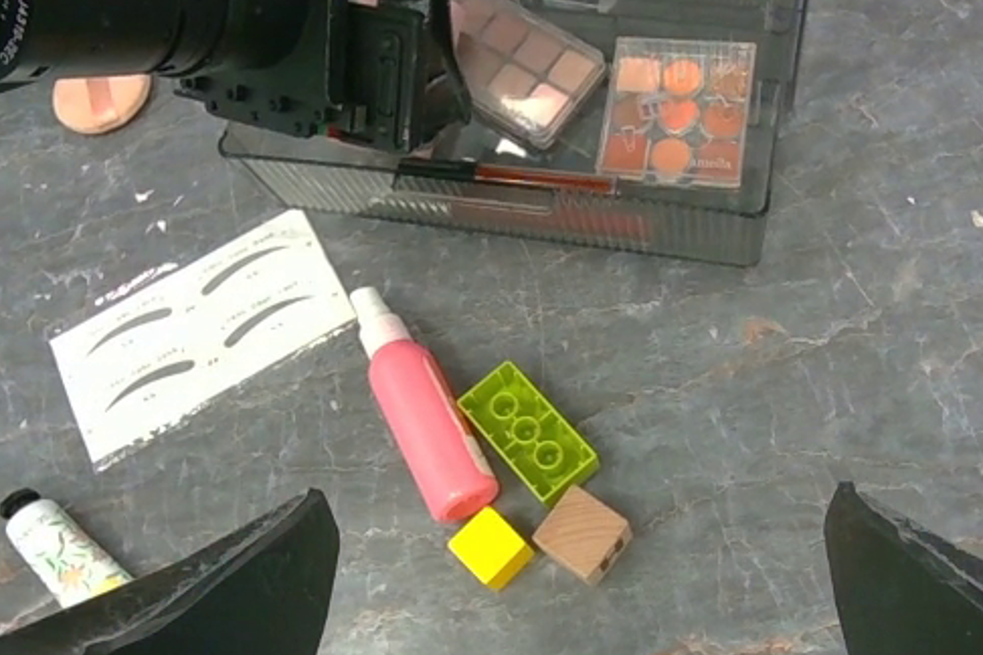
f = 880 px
Input: If the gripper moves 13 cm in the direction it points, is it still short of the orange palette @ (678, 102), or not? True or false?
Output: true
Input: How far left or right of the fingertips is the green brick @ (541, 449)? In cm, please.
Output: left 2.0 cm
Input: Forward gap along the gripper's pointing direction between gripper tips and the wooden block @ (583, 532)? In cm, please.
Output: 11.3 cm
Input: Does the direction the gripper faces take it within 4 cm of the orange palette @ (678, 102)? True or false?
Output: false
Input: In this wrist-cam shot, is the pink tube @ (429, 429) on the left or the right side of the fingers?
Output: left
